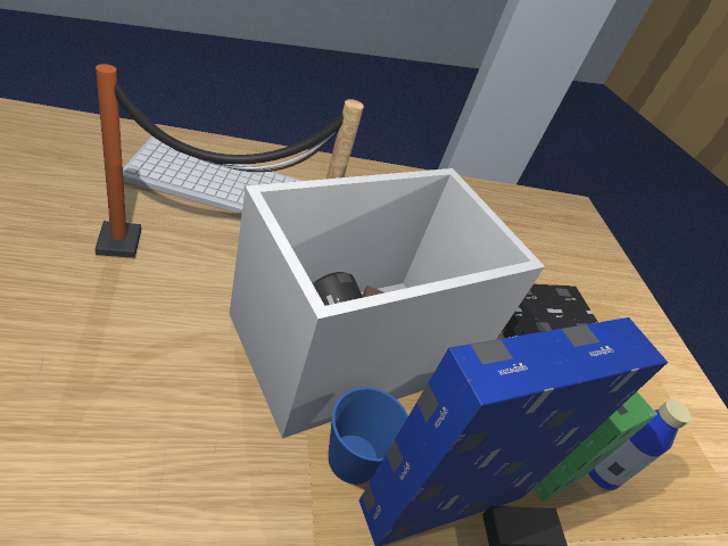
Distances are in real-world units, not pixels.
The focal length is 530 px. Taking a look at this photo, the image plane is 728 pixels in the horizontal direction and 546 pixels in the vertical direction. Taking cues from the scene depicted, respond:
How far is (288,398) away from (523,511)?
301 mm

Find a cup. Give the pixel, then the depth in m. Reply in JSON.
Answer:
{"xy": [363, 432], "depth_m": 0.646}

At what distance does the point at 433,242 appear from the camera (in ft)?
2.571

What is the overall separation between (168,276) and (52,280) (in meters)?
0.145

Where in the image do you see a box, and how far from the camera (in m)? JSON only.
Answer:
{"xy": [503, 422], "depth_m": 0.420}

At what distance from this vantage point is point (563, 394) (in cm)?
42.2

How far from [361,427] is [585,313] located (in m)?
0.445

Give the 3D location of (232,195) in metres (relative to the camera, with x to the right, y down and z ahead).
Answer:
(-0.223, -0.132, 0.901)

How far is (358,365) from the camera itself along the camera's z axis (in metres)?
0.586

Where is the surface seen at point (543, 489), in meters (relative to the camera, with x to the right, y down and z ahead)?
(0.220, 0.266, 0.650)

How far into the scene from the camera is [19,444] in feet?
1.804

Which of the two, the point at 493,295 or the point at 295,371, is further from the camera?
the point at 493,295

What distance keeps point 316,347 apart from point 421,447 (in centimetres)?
13.6

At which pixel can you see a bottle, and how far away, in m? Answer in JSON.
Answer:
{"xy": [642, 446], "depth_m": 0.628}

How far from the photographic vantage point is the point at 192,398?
635 millimetres

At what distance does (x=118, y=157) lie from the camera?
0.676 meters

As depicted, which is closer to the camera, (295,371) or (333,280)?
(295,371)

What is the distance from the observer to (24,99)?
2436 millimetres

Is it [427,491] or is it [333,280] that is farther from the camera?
[333,280]

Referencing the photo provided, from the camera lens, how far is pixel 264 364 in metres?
0.640
